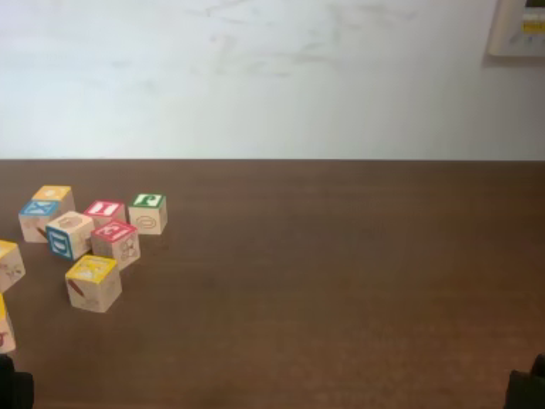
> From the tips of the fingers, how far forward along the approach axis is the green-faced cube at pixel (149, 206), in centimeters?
33.6cm
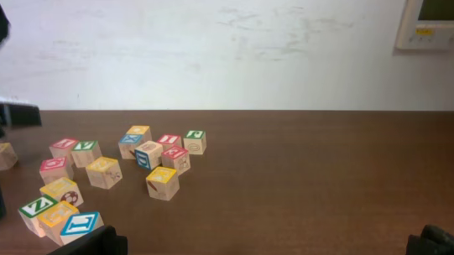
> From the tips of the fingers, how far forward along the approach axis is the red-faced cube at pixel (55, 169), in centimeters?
24.5cm
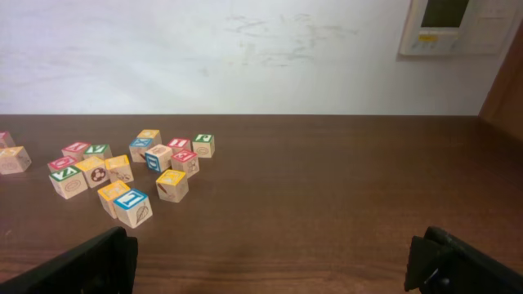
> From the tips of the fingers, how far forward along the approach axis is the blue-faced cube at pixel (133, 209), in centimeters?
17.7cm
